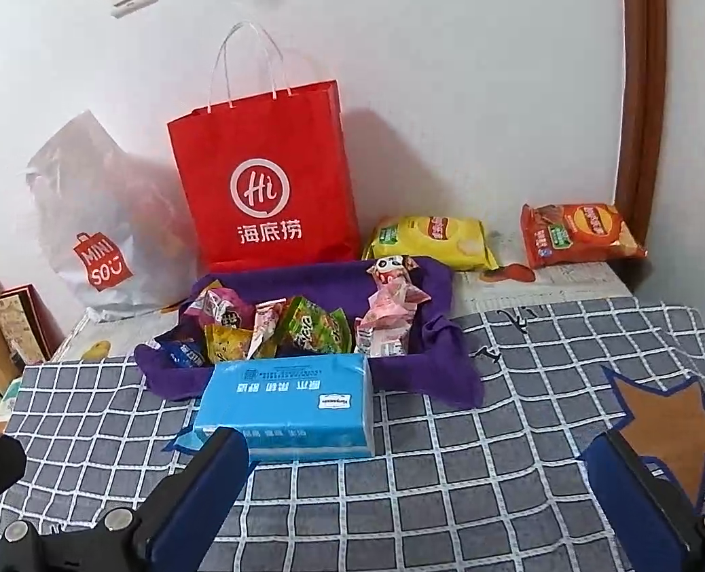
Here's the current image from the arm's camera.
the red paper bag seen at <268, 180> depth estimate: 21.1in
dist the white MINISO plastic bag seen at <98, 220> to the spot at pixel <674, 366>: 29.8in
more distant of the checked tablecloth seen at <479, 532> / the blue tissue pack seen at <292, 407>: The blue tissue pack
the purple cloth seen at <438, 370> vs the white MINISO plastic bag seen at <98, 220> nearer camera: The purple cloth
point-to-point distance the yellow chip bag seen at <431, 241>–the orange chip bag seen at <577, 234>: 8.9in
lens-to-orange chip bag seen at <577, 234> distance: 22.2in
